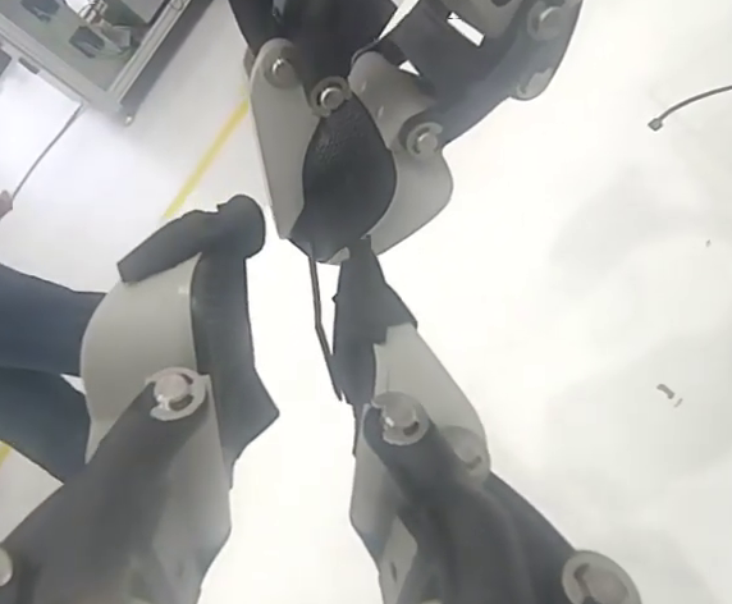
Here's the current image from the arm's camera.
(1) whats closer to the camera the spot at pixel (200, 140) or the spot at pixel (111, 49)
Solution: the spot at pixel (200, 140)
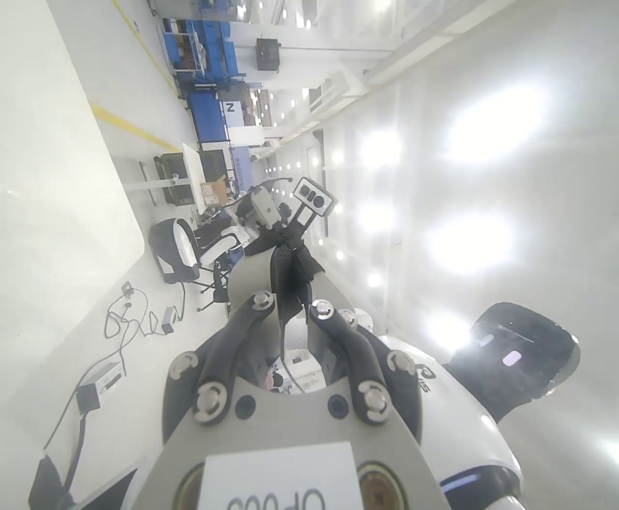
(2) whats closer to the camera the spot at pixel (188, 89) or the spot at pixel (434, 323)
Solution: the spot at pixel (434, 323)
